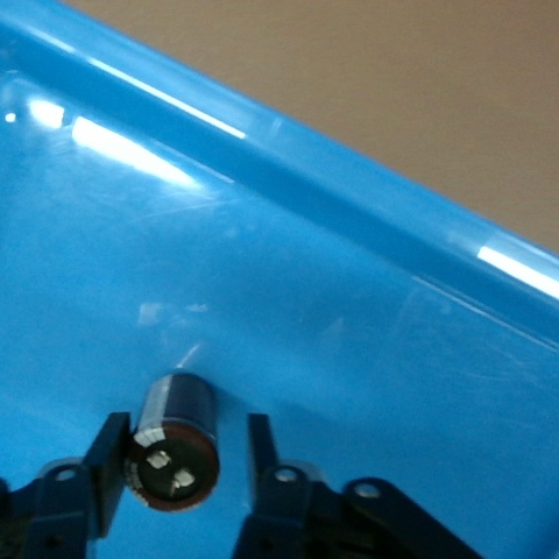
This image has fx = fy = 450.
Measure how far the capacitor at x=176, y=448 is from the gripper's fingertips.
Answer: 3.2cm.
